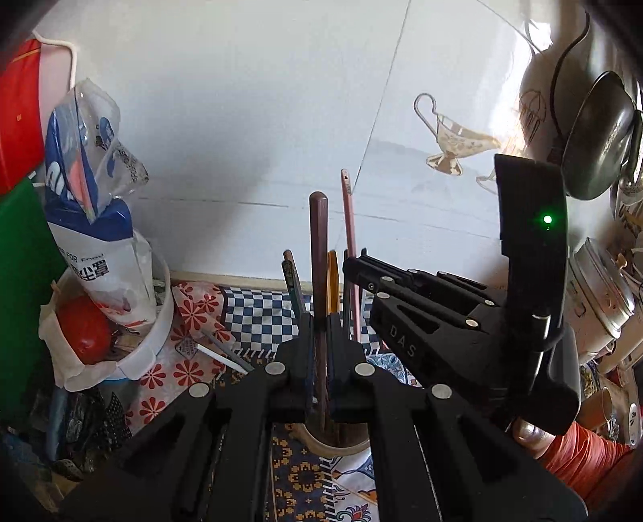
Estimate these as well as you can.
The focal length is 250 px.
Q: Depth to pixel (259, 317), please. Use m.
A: 0.356 m.
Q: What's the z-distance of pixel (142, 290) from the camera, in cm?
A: The depth is 18.8 cm.
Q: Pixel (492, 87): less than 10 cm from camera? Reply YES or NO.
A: NO.
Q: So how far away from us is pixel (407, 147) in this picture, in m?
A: I'd estimate 0.229 m.
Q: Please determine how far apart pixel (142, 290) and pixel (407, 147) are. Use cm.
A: approx 30.1 cm
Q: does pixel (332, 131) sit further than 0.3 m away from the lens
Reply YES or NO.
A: NO.
